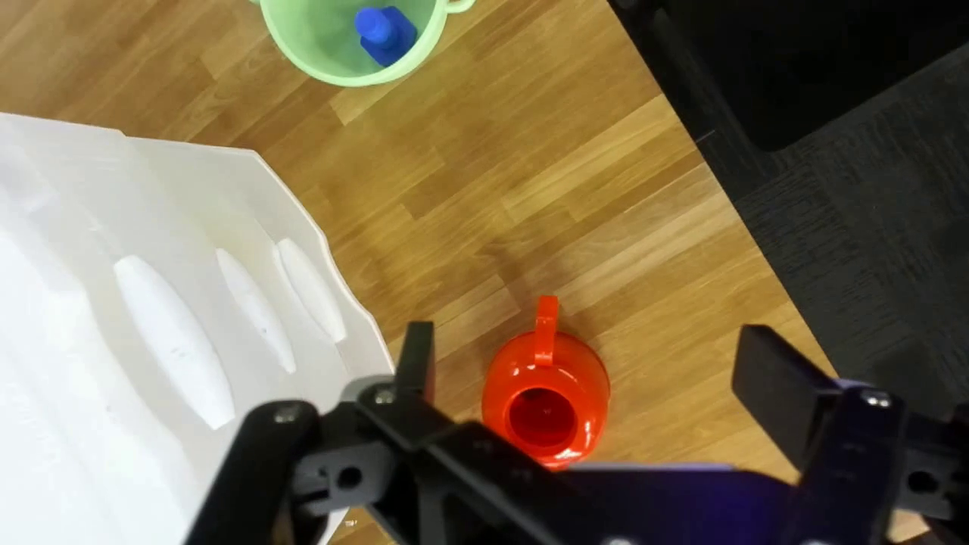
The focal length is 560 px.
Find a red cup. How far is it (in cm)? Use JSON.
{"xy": [546, 384], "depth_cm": 43.3}
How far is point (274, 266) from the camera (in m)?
0.374
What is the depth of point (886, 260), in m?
1.169
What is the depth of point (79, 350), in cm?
21.7
